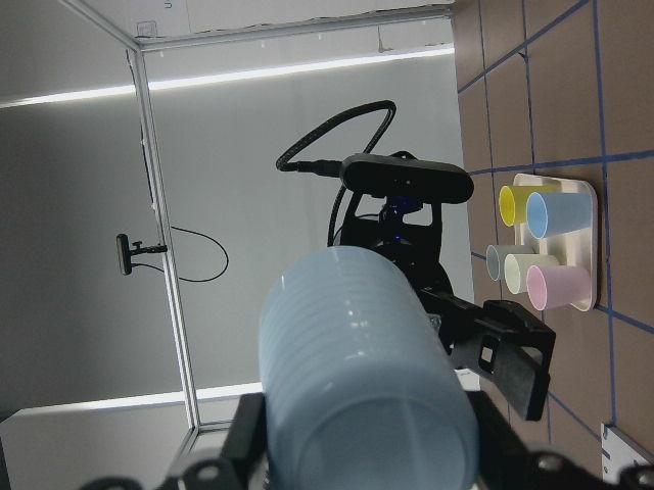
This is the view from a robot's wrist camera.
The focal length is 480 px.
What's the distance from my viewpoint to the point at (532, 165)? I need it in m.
Approximately 0.960 m.
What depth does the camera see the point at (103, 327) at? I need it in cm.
Approximately 227.1 cm.
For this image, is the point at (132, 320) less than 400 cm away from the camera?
Yep.
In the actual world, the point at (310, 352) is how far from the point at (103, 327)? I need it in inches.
Approximately 95.3 in.
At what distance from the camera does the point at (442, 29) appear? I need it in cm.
Approximately 151.7 cm.
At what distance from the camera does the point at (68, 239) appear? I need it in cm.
Approximately 219.7 cm.
